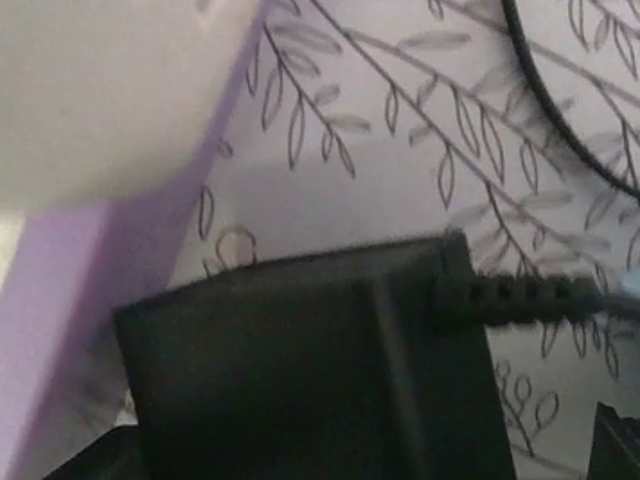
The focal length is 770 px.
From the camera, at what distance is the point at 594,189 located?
0.10 m

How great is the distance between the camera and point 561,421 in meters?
0.10

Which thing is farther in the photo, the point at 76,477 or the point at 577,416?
the point at 577,416

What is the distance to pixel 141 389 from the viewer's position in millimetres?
84

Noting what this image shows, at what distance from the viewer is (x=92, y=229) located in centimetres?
7.8

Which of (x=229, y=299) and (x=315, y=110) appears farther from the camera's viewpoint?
(x=315, y=110)

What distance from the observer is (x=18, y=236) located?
78 millimetres

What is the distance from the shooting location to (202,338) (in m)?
0.08

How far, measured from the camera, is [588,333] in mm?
101

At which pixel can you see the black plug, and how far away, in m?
[317,446], 0.075 m

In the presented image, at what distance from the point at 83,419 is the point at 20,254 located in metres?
0.03

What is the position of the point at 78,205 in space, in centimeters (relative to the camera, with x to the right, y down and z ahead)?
(-2.3, -0.3, 7.7)

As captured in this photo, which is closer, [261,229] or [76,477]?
[76,477]

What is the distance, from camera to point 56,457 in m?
0.09

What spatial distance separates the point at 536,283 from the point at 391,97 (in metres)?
0.03

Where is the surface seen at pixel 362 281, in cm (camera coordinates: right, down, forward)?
(0.4, 0.4, 7.2)

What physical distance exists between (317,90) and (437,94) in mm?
16
